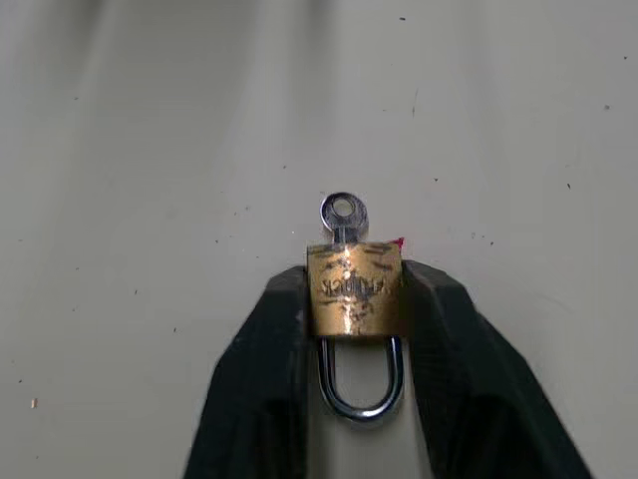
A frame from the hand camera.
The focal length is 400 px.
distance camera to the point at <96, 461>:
0.09 m.
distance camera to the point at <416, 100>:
0.13 m.
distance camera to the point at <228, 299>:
0.11 m.
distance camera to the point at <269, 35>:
0.14 m.
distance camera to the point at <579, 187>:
0.12 m.
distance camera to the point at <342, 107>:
0.13 m.
